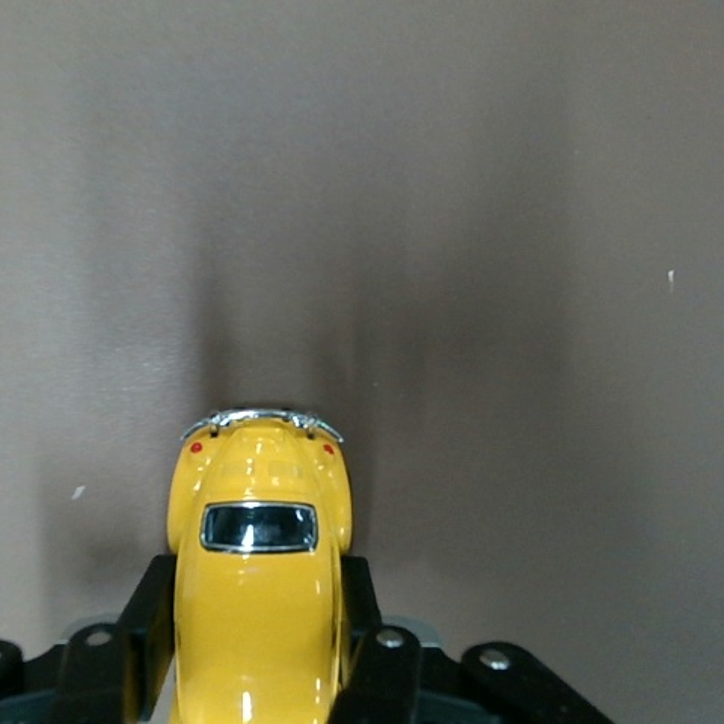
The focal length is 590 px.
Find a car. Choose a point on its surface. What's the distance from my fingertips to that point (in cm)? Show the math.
Where the fingertips would meet: at (259, 589), depth ≈ 16.4 cm
Car: at (258, 506), depth ≈ 13.7 cm
Forward = object depth - fingertip depth = 13.7 - 16.4 = -2.7 cm
Right of the fingertips ≈ 0.2 cm
Down from the fingertips ≈ -3.0 cm
Straight-line distance = √(forward² + right² + down²) = √((-2.7)² + 0.2² + (-3.0)²) = 4.0 cm
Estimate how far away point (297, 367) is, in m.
0.159
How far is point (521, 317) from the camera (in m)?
0.162
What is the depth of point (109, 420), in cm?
15.8
